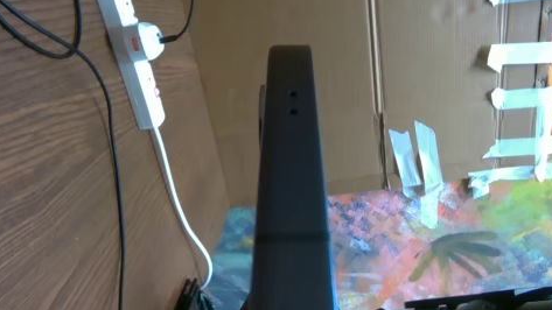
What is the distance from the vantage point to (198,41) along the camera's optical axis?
937mm

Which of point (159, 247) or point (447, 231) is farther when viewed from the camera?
point (447, 231)

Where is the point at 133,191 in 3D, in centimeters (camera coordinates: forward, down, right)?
(54.4, 5.2, -20.0)

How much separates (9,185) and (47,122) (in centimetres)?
8.2

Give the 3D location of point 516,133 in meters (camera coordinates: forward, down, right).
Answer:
(0.981, -0.059, 0.646)

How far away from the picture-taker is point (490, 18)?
88.1 centimetres

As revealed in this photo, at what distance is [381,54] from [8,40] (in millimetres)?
766

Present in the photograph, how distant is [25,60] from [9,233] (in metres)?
0.17

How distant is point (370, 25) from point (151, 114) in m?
0.58

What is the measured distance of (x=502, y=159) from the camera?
1.01m

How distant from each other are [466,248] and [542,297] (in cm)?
96.1

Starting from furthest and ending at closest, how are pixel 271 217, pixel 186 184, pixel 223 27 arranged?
1. pixel 223 27
2. pixel 186 184
3. pixel 271 217

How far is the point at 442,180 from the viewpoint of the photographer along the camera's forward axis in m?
1.04

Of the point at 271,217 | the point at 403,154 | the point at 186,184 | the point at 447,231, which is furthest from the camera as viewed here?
the point at 447,231

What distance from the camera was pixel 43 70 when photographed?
15.73 inches

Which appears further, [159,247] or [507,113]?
[507,113]

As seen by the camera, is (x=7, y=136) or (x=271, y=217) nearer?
(x=271, y=217)

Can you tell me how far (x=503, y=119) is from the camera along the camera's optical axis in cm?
96.8

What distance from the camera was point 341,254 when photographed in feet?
3.76

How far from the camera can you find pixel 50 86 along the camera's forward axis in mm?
405

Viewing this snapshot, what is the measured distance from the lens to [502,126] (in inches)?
38.39

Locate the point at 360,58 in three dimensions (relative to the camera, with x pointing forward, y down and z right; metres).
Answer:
(0.928, -0.236, 0.207)

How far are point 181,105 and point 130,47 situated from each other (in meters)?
0.27
